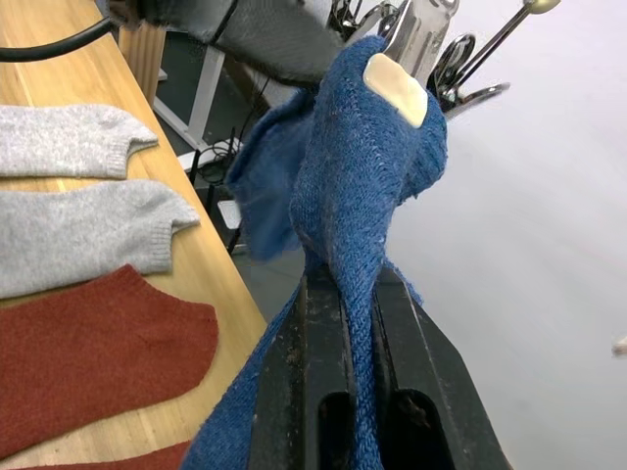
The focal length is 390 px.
### Under 3 centimetres from the camera, the surface at (386, 407)? (yes/no)
no

### whats closer to the camera the surface at (335, 193) or the surface at (9, 53)
Tell me briefly.
The surface at (335, 193), I think.

### how far is it the surface at (335, 193) to the surface at (176, 228)
Tell me briefly.
About 25.5 centimetres.

### How far does the surface at (177, 215) sit from the surface at (179, 424)? Tell me briefly.
Best guess: 15.5 centimetres.

